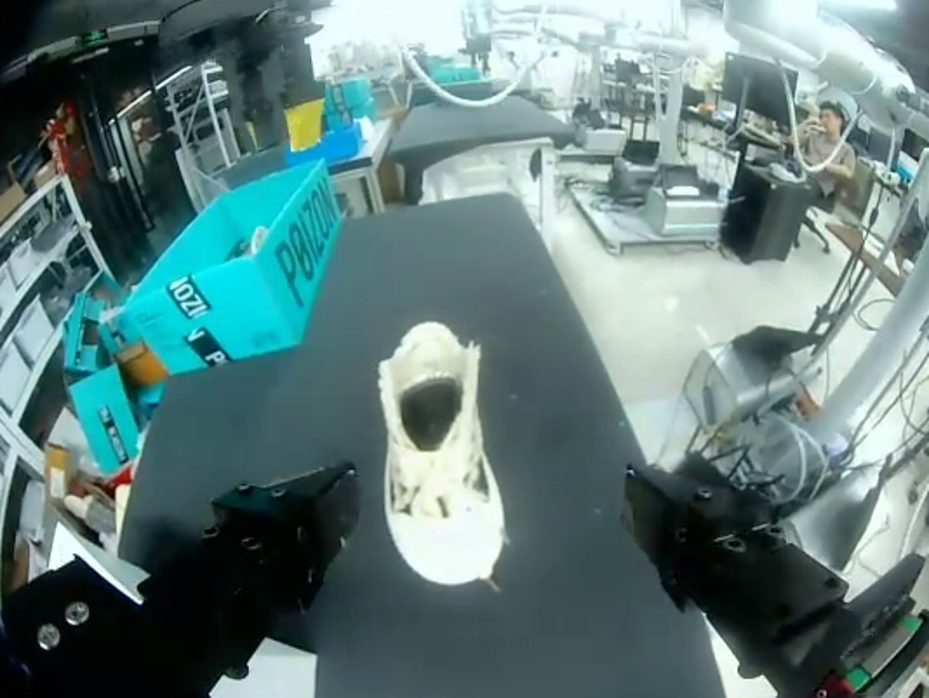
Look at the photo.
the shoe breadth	0.08 m.
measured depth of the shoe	0.26 m.
